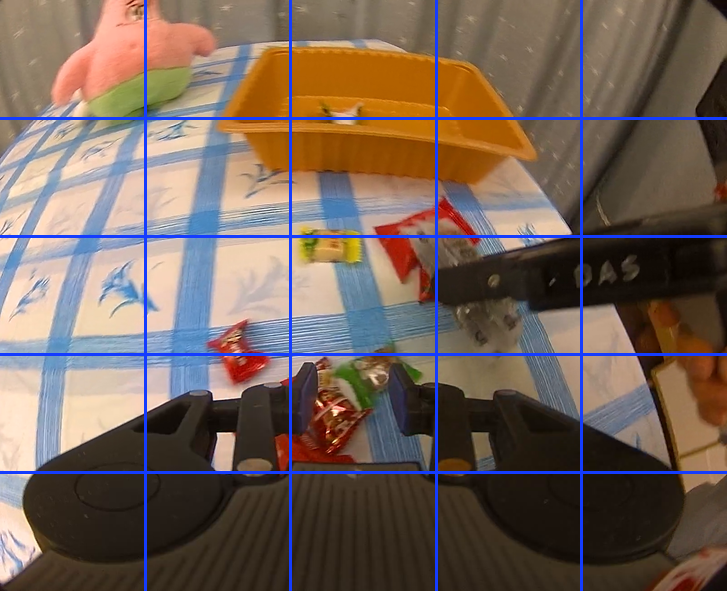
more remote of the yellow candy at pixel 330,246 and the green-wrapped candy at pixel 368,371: The yellow candy
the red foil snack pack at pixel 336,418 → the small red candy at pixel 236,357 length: 6.5 centimetres
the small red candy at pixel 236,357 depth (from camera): 18.1 centimetres
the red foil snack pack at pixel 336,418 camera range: 17.1 centimetres
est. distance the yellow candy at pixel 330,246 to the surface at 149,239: 15.5 centimetres
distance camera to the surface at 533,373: 20.6 centimetres
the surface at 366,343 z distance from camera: 21.3 centimetres
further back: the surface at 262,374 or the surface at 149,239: The surface at 149,239
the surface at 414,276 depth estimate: 24.5 centimetres
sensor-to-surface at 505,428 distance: 7.5 centimetres
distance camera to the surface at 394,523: 4.6 centimetres
